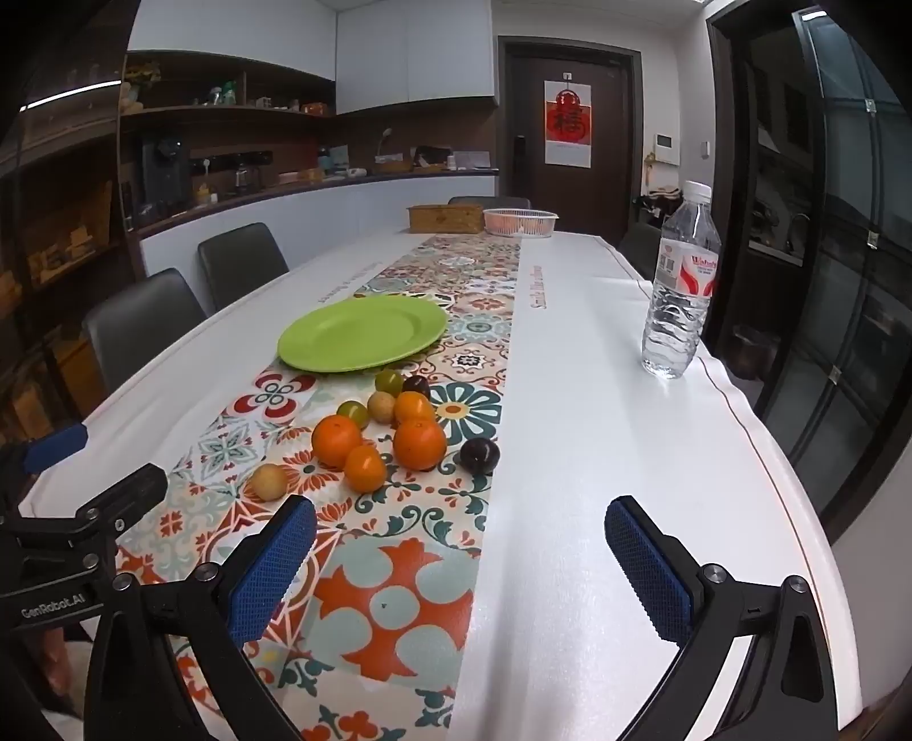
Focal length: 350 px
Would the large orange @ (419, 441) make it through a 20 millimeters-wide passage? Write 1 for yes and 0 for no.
0
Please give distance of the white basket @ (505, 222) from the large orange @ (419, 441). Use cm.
101.7 centimeters
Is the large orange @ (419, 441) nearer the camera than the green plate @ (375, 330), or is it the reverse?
the large orange
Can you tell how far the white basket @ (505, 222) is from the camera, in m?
1.050 meters
